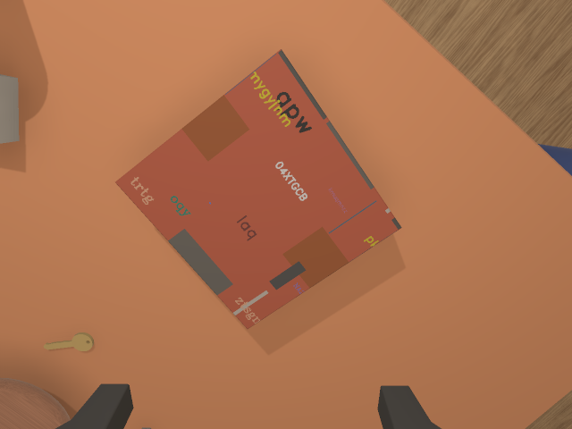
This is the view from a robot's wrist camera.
camera depth of pixel 110,171:
32 centimeters
depth of the box located at 261,194:
28 centimeters
distance the key located at 76,342 to pixel 273,95:
33 centimeters
distance from camera to the key located at 76,342:
37 centimeters
